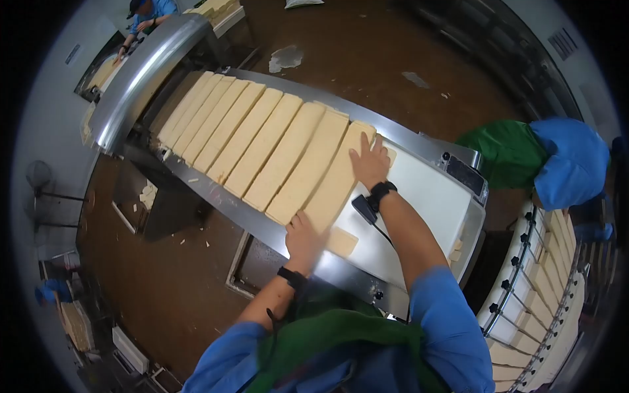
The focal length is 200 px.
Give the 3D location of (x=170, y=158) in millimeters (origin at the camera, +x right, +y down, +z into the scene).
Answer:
(-628, -168, 715)

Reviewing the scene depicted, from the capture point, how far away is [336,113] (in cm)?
58.3

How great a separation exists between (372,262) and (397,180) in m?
0.25

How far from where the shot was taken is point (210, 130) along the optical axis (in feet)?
2.12

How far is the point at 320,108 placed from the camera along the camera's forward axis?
59.2 cm

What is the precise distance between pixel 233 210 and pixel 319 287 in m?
0.36

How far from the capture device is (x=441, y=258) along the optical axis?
0.29 metres

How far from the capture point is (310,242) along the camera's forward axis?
49.7 cm

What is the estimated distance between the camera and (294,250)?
0.48 metres

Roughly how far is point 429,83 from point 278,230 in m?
2.56

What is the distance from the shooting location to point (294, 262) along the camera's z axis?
0.45 meters

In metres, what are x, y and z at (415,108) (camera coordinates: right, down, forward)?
(1.055, -0.947, 1.816)

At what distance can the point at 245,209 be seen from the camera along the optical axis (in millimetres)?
607

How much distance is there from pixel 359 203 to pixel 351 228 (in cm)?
12.2

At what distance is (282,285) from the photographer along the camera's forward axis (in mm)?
402

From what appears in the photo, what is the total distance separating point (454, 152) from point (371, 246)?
449 millimetres

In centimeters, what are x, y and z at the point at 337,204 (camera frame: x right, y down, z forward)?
(5.8, 2.2, 52.4)

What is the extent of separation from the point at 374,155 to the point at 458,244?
82.6cm
